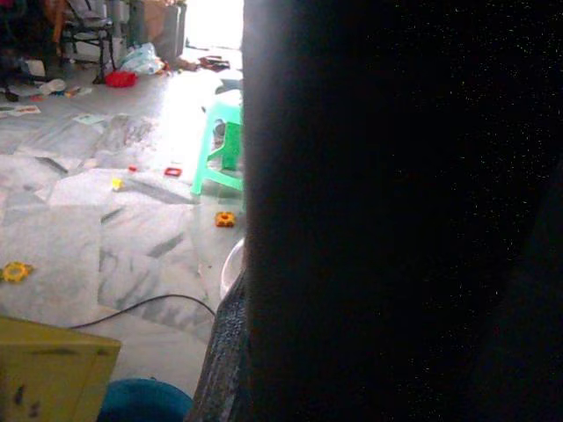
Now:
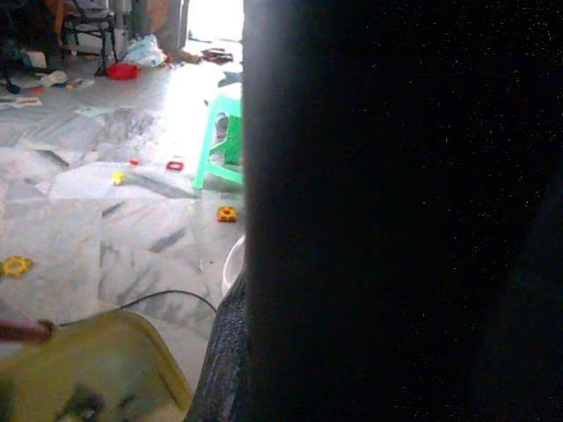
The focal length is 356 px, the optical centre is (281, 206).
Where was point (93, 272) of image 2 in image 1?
[93, 277]
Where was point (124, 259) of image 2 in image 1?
[123, 265]
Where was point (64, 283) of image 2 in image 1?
[64, 288]
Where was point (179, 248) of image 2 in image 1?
[178, 253]
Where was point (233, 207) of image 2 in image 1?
[231, 212]
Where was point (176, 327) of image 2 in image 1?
[175, 331]
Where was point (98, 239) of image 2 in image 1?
[97, 245]
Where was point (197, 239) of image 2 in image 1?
[195, 244]
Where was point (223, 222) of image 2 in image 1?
[221, 227]
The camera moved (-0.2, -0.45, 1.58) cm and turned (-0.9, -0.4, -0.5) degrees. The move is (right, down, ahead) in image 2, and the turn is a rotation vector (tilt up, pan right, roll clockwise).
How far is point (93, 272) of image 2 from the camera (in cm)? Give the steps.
Match in image 1: (93, 277)
Lens distortion: small
Without the rotation = (93, 277) rotated by (0.9, 0.4, 0.5) degrees = (96, 269)
Parallax in x = 96 − 93 = 3 px, too small to triangulate
Estimated depth ≈ 101.3 cm
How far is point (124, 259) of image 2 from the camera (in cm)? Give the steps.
Match in image 1: (123, 265)
Lens distortion: small
Without the rotation = (123, 265) rotated by (0.9, 0.4, 0.5) degrees = (126, 258)
Parallax in x = 126 − 124 = 2 px, too small to triangulate
Estimated depth ≈ 107.2 cm
